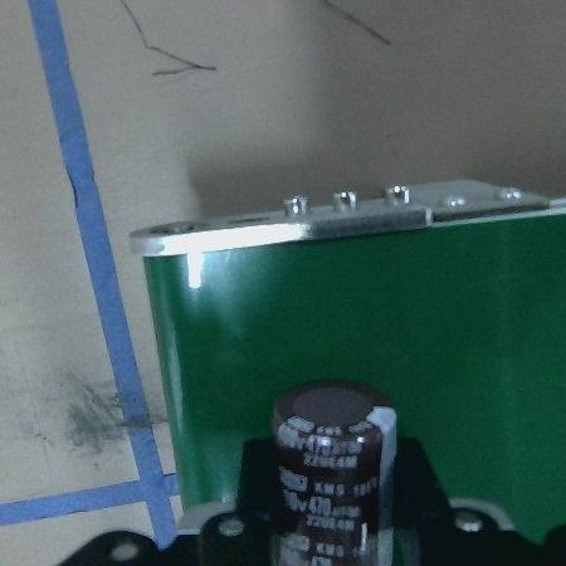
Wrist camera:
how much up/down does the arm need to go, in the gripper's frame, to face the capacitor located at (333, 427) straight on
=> Just 2.2 centimeters up.
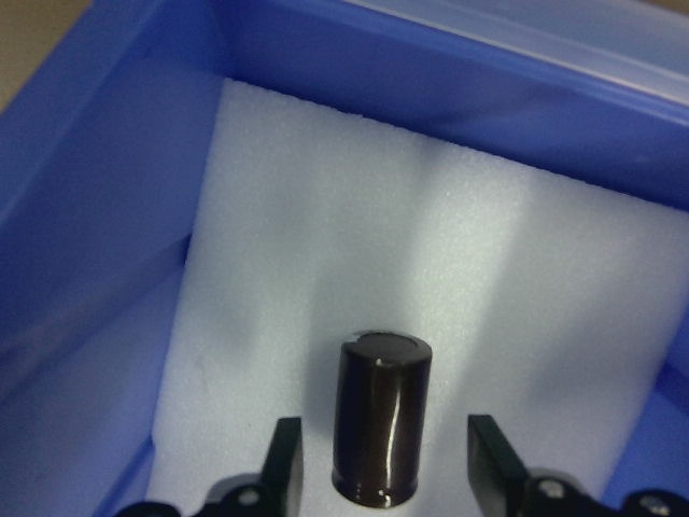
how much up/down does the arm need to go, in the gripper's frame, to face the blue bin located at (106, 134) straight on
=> Just 9.0 centimeters up.
